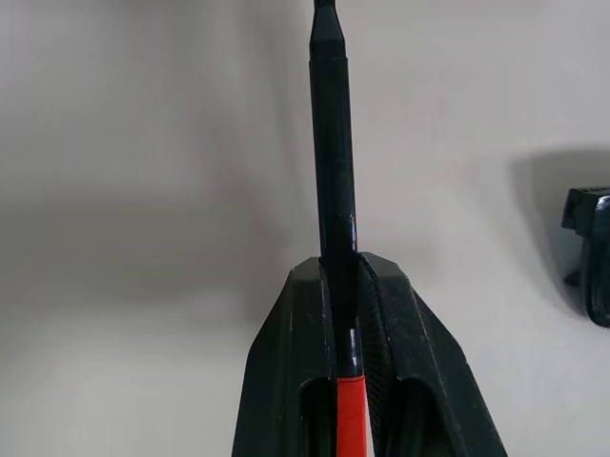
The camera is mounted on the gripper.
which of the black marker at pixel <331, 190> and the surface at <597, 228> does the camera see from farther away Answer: The surface at <597, 228>.
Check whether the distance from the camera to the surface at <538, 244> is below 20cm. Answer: Yes.
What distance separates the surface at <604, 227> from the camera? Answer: Roughly 0.117m.
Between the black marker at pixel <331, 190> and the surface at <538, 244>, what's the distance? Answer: Roughly 0.086m.
